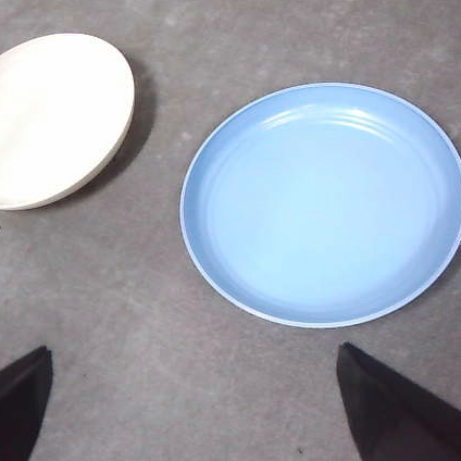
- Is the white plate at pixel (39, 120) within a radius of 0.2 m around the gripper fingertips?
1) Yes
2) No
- 2
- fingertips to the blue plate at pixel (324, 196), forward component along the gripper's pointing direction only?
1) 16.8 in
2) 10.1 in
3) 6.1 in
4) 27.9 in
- 2
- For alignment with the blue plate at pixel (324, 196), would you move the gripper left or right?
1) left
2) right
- 2
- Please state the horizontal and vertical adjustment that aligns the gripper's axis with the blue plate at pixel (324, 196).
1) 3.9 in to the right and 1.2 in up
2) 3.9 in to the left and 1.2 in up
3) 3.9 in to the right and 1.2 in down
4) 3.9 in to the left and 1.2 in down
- 3
